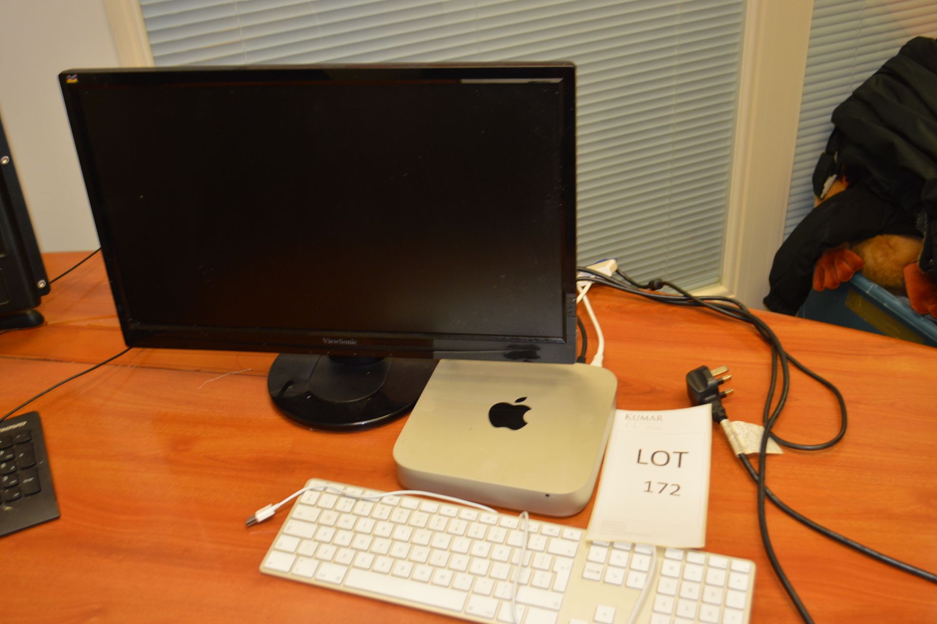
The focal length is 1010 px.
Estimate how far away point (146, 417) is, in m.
1.11
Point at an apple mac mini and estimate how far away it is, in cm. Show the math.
Location: (510, 435)
Endpoints: (396, 444), (609, 427)
Apparent size = sqrt((609 - 396)^2 + (444 - 427)^2) = 214 px
True size ≈ 20.8 cm
Depth = focal length * true size / apparent size = 1010 * 20.8 / 214 = 98.2 cm
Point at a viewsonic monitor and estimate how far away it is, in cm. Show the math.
Location: (337, 221)
Endpoints: (86, 187), (574, 243)
Apparent size = sqrt((574 - 86)^2 + (243 - 187)^2) = 491 px
True size ≈ 48.1 cm
Depth = focal length * true size / apparent size = 1010 * 48.1 / 491 = 98.9 cm
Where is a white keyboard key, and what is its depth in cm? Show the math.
Location: (407, 589)
Endpoints: (348, 576), (465, 602)
Apparent size = sqrt((465 - 348)^2 + (602 - 576)^2) = 120 px
True size ≈ 10.4 cm
Depth = focal length * true size / apparent size = 1010 * 10.4 / 120 = 87.5 cm
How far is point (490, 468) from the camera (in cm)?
94.8
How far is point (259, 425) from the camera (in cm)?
108.1
